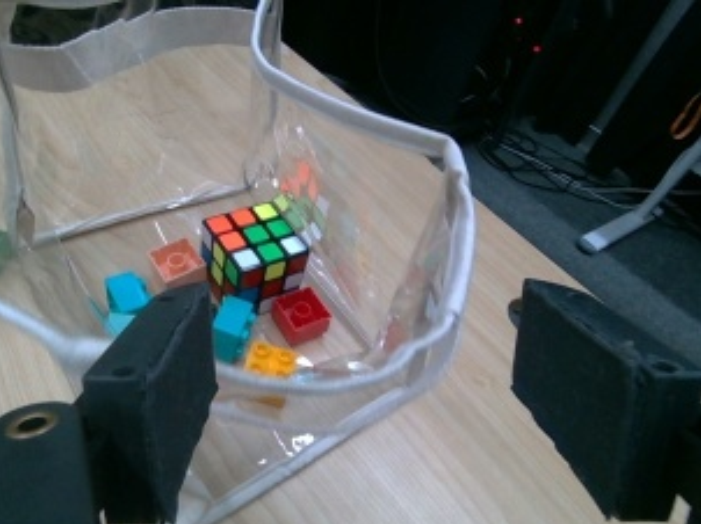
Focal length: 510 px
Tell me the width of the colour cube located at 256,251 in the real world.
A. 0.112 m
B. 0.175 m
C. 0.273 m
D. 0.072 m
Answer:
D
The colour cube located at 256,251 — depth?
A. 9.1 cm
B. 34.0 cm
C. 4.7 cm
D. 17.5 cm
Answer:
B
